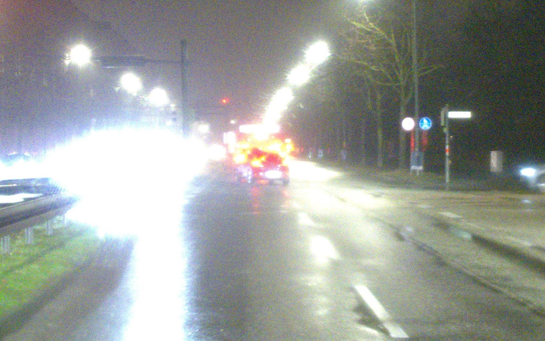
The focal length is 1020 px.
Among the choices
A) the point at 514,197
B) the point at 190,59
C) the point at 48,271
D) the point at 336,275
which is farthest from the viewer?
the point at 190,59

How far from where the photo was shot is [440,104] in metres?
52.6

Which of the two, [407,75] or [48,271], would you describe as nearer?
[48,271]

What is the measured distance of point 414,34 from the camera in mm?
58667

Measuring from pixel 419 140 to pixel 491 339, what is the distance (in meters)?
44.8

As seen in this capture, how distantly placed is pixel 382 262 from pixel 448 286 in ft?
7.31

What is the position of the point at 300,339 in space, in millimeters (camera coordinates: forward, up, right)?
(8471, -1395, 234)

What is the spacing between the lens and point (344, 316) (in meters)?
9.63

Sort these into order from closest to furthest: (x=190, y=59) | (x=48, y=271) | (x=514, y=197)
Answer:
(x=48, y=271)
(x=514, y=197)
(x=190, y=59)

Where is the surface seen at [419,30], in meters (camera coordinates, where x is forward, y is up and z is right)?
(56.11, 7.63, 8.09)

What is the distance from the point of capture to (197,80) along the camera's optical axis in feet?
138

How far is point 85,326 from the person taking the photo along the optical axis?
9.03m

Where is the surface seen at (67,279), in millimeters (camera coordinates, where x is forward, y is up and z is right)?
(11212, -1194, -2249)

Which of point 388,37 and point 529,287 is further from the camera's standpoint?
point 388,37

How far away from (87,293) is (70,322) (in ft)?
6.04

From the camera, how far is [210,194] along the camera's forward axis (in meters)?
42.2

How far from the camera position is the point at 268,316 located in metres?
9.61

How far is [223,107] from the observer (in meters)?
42.2

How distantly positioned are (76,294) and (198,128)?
3149 cm

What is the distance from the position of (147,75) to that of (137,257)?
2796 cm

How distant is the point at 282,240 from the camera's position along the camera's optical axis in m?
17.3

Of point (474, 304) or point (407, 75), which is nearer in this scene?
point (474, 304)

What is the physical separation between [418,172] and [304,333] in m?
44.7
